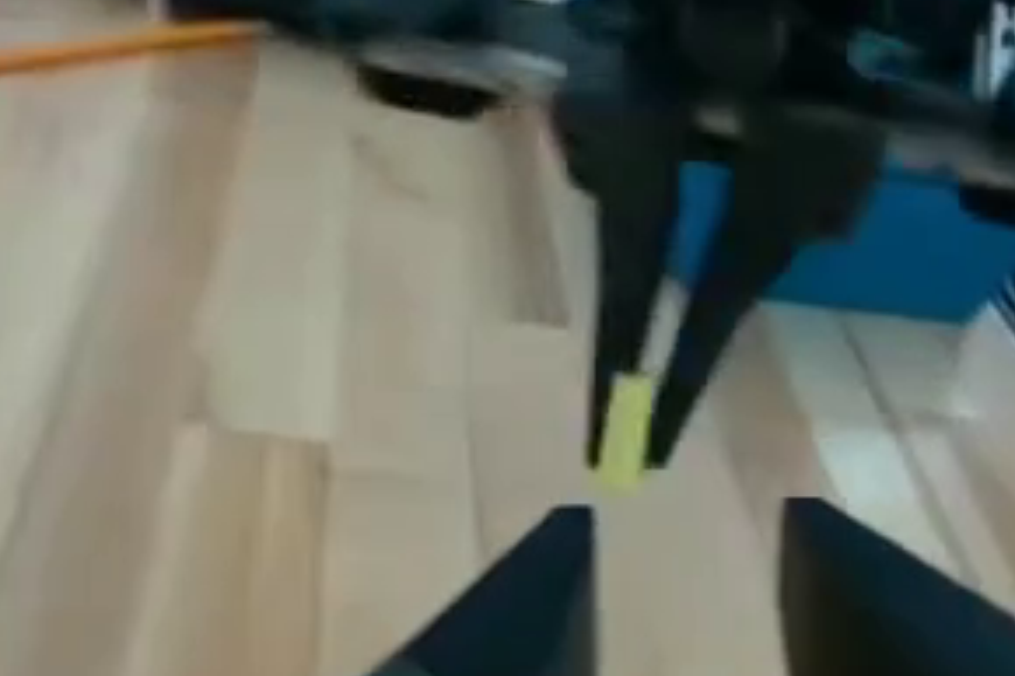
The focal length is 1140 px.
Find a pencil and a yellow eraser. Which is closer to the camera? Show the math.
Pencil: at (19, 61), depth ≈ 45.8 cm
Yellow eraser: at (631, 390), depth ≈ 23.9 cm
Depths: 23.9 < 45.8
Closer: yellow eraser
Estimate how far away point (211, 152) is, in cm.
45.2
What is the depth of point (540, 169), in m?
0.53
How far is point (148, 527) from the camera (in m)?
0.30
